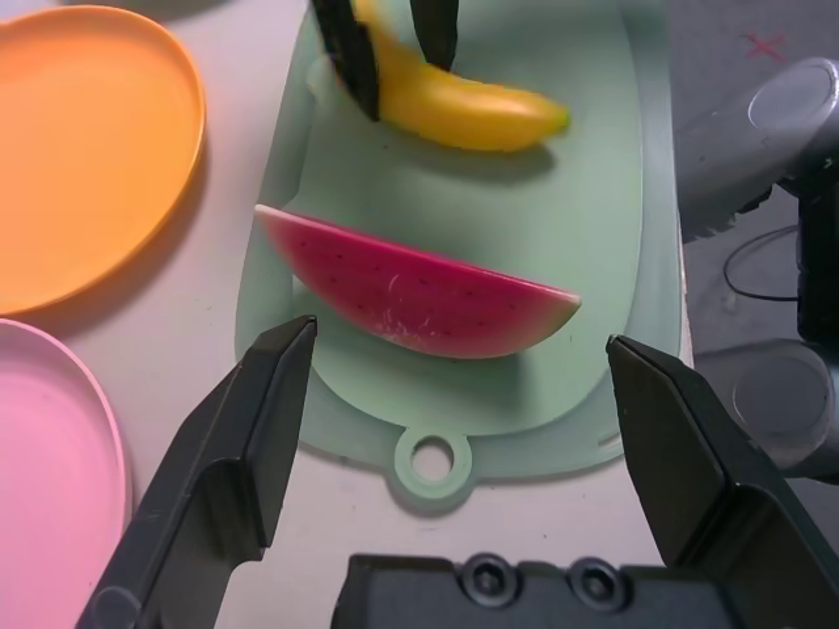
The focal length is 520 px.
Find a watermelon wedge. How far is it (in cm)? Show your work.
Pixel: (435, 304)
Edges: (287, 262), (546, 337)
Apparent size = √((546 - 287)² + (337 - 262)²) = 270 px
Real size ≈ 10.4 cm
Distance = focal length × real size / apparent size = 520 × 10.4 / 270 = 20.0 cm
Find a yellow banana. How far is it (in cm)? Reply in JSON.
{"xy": [450, 110], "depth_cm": 24.1}
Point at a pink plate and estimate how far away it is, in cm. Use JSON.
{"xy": [66, 507], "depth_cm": 23.1}
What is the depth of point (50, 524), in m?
0.230
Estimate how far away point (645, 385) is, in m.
0.106
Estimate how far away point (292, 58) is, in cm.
29.4
